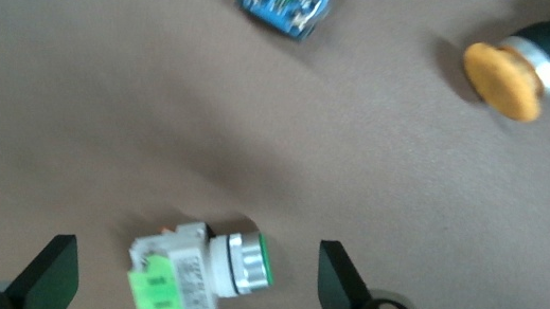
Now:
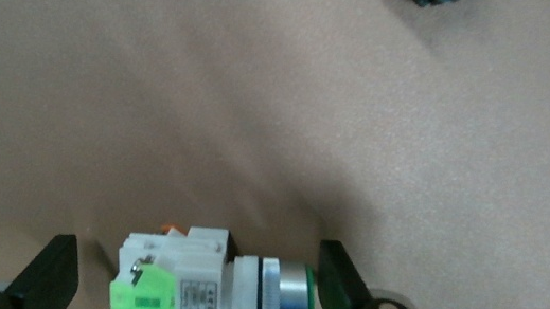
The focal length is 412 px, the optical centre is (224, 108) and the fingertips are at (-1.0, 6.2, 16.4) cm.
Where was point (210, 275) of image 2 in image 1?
[193, 253]
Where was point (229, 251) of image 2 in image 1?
[207, 236]
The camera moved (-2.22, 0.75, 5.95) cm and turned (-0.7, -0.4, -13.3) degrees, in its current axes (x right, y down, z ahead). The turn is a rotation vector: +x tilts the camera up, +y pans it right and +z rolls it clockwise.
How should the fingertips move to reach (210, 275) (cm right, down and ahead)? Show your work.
Match in image 1: (193, 253)
Lens distortion: small
Without the rotation = (193, 253) rotated by (0.7, 0.4, 13.3) degrees = (164, 237)
Disparity in x = 164 − 210 = -46 px
Pixels from centre = 164 − 224 = -60 px
Depth = (focal length × move right − pixels from centre × move ahead) ÷ disparity = (412 × (-2.22) − (-60) × 5.95) ÷ (-46) = (-914.64 − (-357)) ÷ (-46) = -557.64 ÷ (-46) = 12.1 cm
Right of the camera = (x − centre x) × depth ÷ focal length = (210 − 224) × 12.1 ÷ 412 = -0.4 cm
Down from the camera = (y − centre y) × depth ÷ focal length = (275 − 108) × 12.1 ÷ 412 = 4.9 cm
From the fingertips = (right, down, depth) − fingertips = (-0.4, 4.9, 12.1) − (-1.0, 6.2, 16.4) = (0.6, -1.3, -4.3) cm
Would the fingertips close on that exact spot? maybe
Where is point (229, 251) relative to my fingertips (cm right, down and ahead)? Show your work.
Match in image 1: (207, 236)
Lens distortion: small
Without the rotation = (207, 236) rotated by (0.7, 0.4, 13.3) degrees = (182, 224)
Disparity in x = 182 − 229 = -47 px
Pixels from centre = 182 − 224 = -42 px
Depth = (focal length × move right − pixels from centre × move ahead) ÷ disparity = (412 × (-2.22) − (-42) × 5.95) ÷ (-47) = (-914.64 − (-249.9)) ÷ (-47) = -664.74 ÷ (-47) = 14.1 cm
Right of the camera = (x − centre x) × depth ÷ focal length = (229 − 224) × 14.1 ÷ 412 = 0.2 cm
Down from the camera = (y − centre y) × depth ÷ focal length = (251 − 108) × 14.1 ÷ 412 = 4.9 cm
From the fingertips = (right, down, depth) − fingertips = (0.2, 4.9, 14.1) − (-1.0, 6.2, 16.4) = (1.2, -1.3, -2.3) cm
Would the fingertips close on that exact spot? maybe
